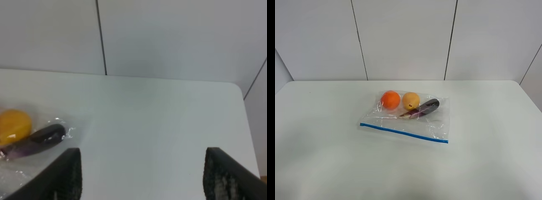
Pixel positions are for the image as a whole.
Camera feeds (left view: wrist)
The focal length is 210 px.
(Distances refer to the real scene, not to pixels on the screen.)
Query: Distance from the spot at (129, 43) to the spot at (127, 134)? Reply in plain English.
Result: About 0.220 metres apart.
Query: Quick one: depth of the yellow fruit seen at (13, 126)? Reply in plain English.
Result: 0.473 metres, roughly.
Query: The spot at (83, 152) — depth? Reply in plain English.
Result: 0.471 metres.
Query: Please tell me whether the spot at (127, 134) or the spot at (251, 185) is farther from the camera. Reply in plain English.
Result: The spot at (127, 134) is deeper.
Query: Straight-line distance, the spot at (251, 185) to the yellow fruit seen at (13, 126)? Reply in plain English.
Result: Looks like 0.501 metres.
